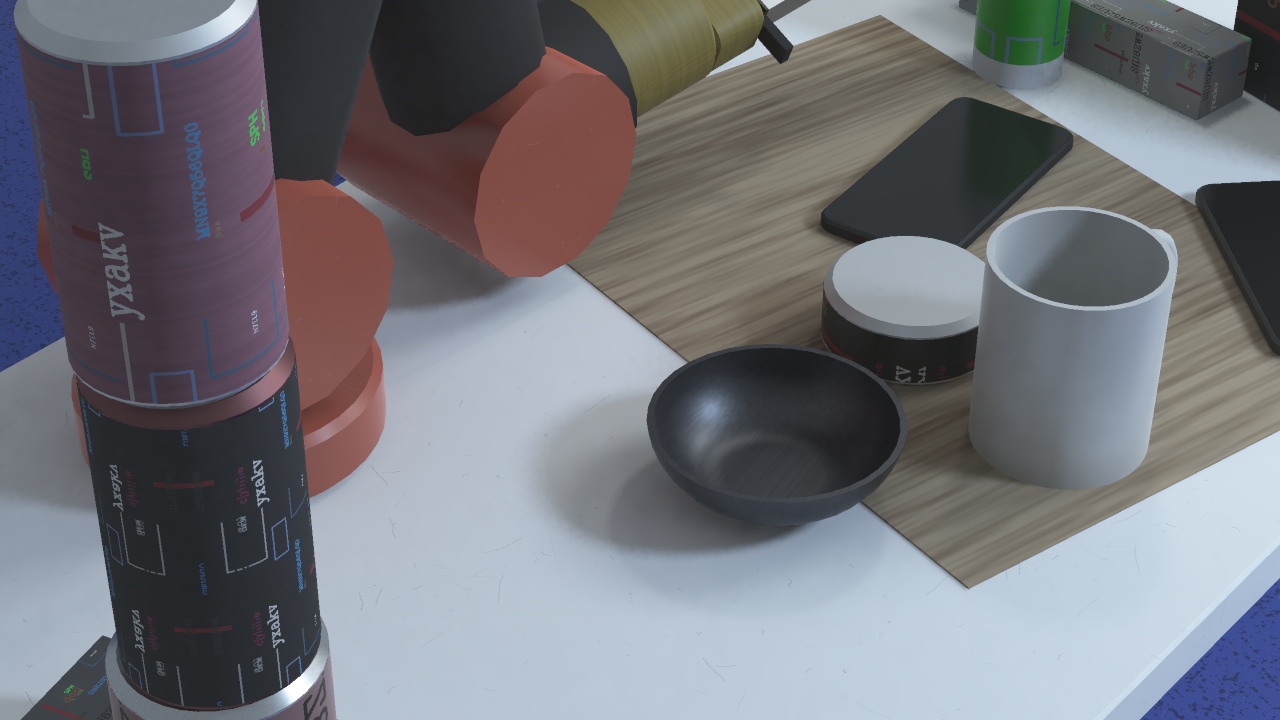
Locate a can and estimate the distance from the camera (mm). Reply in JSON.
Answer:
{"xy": [905, 309], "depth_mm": 1182}

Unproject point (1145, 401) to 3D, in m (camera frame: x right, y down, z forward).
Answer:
(0.225, 0.019, 1.118)

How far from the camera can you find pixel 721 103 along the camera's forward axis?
4.610ft

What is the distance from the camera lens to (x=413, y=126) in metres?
1.19

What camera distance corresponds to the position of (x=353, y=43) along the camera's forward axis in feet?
3.48

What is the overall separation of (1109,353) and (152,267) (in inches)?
20.21

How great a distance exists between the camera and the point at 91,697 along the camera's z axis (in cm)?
97.0

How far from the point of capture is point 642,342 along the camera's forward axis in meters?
1.22

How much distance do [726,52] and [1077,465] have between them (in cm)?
30.6

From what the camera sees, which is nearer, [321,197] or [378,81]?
[321,197]

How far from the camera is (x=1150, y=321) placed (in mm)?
1087

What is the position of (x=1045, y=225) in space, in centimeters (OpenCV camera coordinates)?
(18.4, -6.1, 113.9)

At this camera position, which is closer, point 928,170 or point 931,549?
point 931,549

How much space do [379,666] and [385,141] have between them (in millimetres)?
291

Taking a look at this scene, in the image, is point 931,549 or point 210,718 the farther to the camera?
point 931,549

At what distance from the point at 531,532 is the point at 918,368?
20.7 cm

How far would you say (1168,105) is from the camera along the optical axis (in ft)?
4.61

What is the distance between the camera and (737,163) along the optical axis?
1.35m
